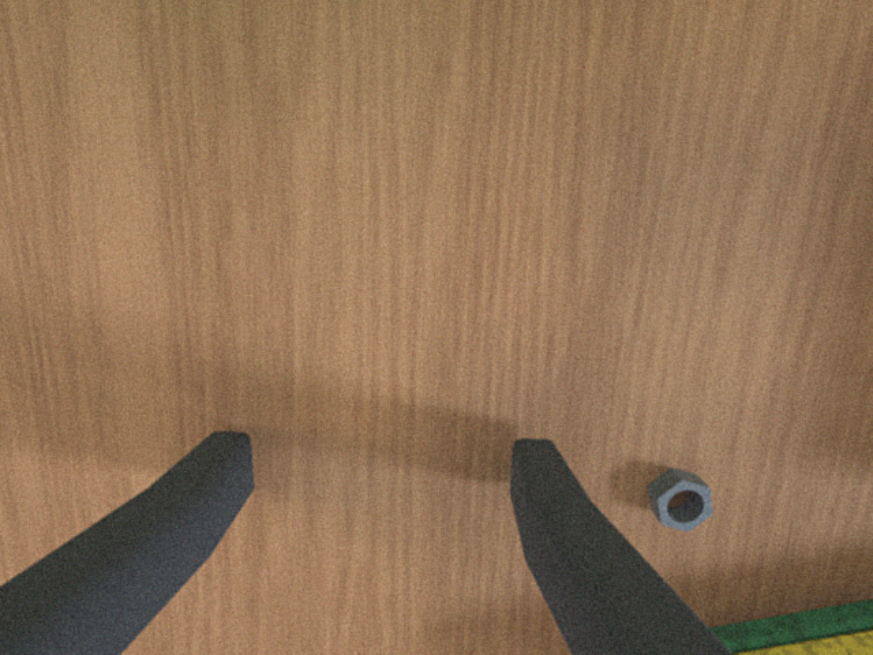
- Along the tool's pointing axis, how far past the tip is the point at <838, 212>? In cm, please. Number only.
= 0.5
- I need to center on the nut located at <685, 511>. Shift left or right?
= right
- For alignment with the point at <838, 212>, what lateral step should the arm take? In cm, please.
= 7.8 right
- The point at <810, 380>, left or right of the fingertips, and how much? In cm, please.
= 7.9 right
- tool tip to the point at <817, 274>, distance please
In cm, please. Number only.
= 8.4
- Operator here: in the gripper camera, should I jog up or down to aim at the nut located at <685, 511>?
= down
